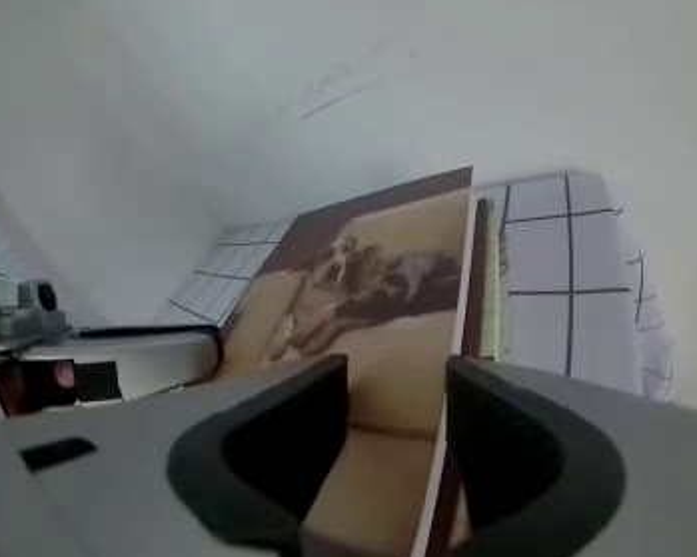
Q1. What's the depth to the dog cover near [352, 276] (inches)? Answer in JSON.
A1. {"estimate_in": 5.9}

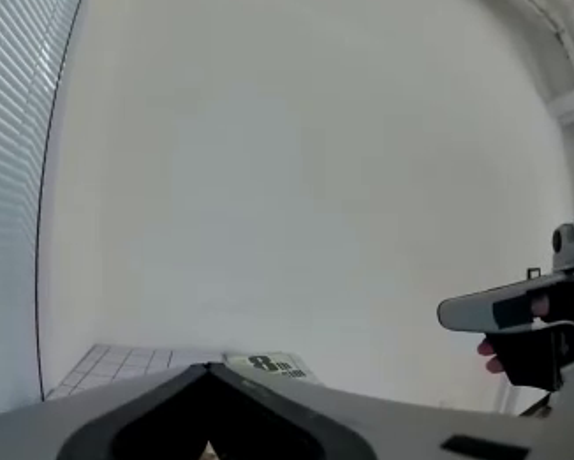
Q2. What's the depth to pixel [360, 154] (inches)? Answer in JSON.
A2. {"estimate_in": 36.0}

